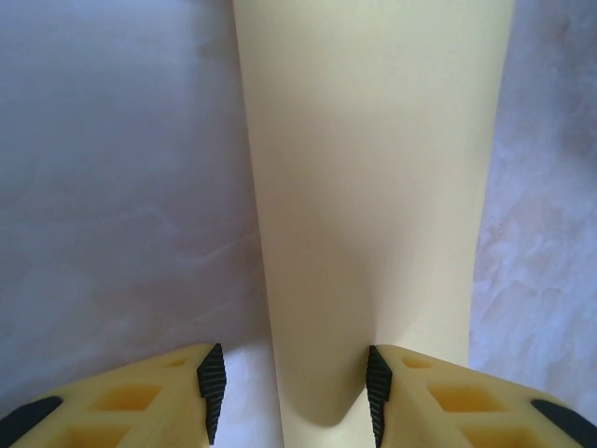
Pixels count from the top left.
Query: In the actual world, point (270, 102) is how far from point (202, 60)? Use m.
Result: ~0.018 metres
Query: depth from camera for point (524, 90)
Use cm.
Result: Roughly 13.7 centimetres from the viewpoint.
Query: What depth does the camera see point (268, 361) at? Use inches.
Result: It's 4.0 inches away.
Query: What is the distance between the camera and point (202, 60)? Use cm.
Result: The depth is 7.8 centimetres.
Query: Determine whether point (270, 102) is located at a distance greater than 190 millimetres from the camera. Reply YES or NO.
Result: NO.
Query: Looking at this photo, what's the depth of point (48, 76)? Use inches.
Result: 2.6 inches from the camera.
